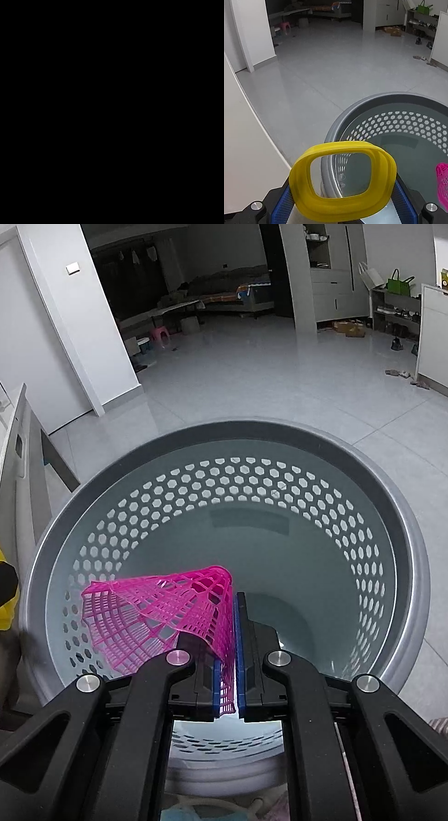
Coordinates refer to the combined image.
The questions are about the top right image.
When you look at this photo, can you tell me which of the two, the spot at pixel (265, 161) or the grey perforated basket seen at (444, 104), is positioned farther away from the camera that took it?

The grey perforated basket seen at (444, 104)

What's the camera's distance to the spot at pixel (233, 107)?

23.7 centimetres

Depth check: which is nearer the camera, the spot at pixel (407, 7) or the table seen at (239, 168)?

The table seen at (239, 168)

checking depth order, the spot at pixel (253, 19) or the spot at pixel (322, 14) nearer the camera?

The spot at pixel (253, 19)

